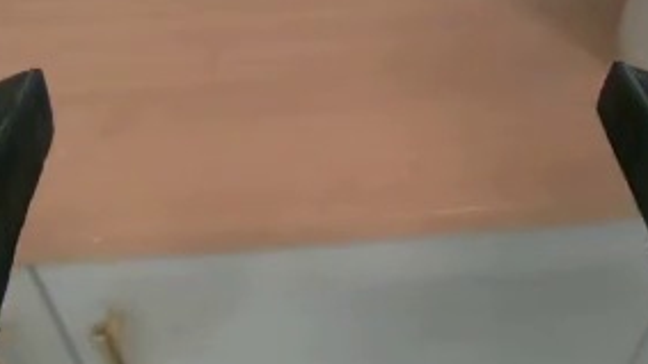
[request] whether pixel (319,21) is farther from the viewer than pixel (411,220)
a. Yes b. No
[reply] a
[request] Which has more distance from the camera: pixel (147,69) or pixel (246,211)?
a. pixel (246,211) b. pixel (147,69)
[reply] b
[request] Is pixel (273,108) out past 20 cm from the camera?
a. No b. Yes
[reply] b
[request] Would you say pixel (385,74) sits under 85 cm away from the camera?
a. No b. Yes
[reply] b
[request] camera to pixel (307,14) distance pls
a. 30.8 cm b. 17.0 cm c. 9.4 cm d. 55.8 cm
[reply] d
